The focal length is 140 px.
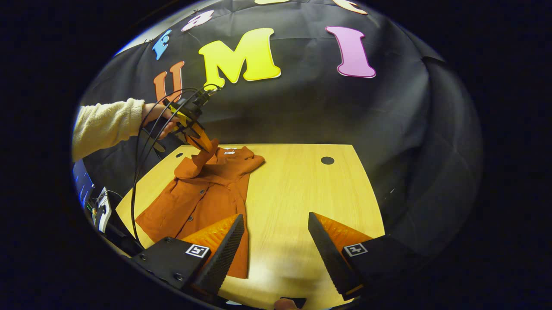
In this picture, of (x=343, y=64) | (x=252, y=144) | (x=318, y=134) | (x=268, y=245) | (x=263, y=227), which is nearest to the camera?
(x=268, y=245)

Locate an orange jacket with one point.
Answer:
(202, 189)

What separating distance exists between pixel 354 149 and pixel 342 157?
0.128 metres

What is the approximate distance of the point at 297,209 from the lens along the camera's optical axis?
13.91 inches

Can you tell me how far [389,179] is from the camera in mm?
599

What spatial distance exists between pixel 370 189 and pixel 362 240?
1.217 ft

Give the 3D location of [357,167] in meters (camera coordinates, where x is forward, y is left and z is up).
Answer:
(0.470, -0.309, -0.040)

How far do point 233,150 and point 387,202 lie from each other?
3.153 feet

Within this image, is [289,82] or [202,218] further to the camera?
[289,82]

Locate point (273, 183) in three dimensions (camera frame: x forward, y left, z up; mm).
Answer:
(460, 13, -96)

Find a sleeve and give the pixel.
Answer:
(193, 165)

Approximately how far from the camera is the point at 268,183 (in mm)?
463

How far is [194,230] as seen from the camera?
28.2 centimetres

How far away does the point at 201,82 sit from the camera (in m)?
0.496

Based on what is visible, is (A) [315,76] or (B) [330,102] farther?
(B) [330,102]

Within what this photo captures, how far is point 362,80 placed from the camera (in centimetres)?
37.8

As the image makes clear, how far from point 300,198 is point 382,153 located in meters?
0.505

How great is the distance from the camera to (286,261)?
22.0cm

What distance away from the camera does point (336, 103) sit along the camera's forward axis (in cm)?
48.0
